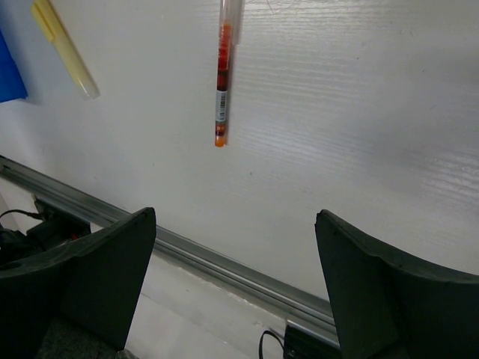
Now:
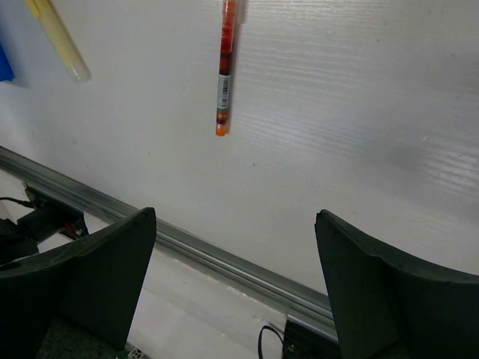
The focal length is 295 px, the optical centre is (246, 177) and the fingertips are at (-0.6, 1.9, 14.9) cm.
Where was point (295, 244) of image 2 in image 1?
[293, 250]
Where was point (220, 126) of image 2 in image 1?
[219, 138]
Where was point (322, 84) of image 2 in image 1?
[311, 98]
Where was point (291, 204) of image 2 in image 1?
[288, 210]
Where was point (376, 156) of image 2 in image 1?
[364, 163]
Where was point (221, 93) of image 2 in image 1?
[219, 107]
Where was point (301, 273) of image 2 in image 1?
[300, 278]
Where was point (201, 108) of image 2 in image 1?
[201, 121]
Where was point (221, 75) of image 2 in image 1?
[218, 91]
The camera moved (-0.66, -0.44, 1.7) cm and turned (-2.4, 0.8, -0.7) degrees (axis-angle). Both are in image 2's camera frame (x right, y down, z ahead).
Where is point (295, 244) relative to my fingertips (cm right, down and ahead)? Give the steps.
Same point in image 1: (293, 250)
Lens distortion: small
Without the rotation = (293, 250) rotated by (2.4, -0.8, 0.7) degrees = (288, 237)
Parallax in x = 288 - 295 = -7 px, too small to triangulate
Estimated depth: about 30.6 cm
Right of the camera = (x - centre x) * depth / focal length = (295 - 246) * 30.6 / 295 = 5.1 cm
Down from the camera = (y - centre y) * depth / focal length = (244 - 177) * 30.6 / 295 = 6.9 cm
From the fingertips = (right, down, depth) - fingertips = (5.1, 6.9, 30.6) - (-0.6, 1.9, 14.9) = (5.7, 5.0, 15.7) cm
Between the fingers? no
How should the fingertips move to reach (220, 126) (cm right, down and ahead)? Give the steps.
Same point in image 1: (219, 138)
Lens distortion: small
Without the rotation = (219, 138) rotated by (2.4, -0.8, 0.7) degrees = (215, 125)
Parallax in x = 215 - 220 = -5 px, too small to triangulate
Estimated depth: about 27.0 cm
Right of the camera = (x - centre x) * depth / focal length = (220 - 246) * 27.0 / 295 = -2.4 cm
Down from the camera = (y - centre y) * depth / focal length = (126 - 177) * 27.0 / 295 = -4.7 cm
From the fingertips = (right, down, depth) - fingertips = (-2.4, -4.7, 27.0) - (-0.6, 1.9, 14.9) = (-1.8, -6.6, 12.1) cm
Between the fingers? no
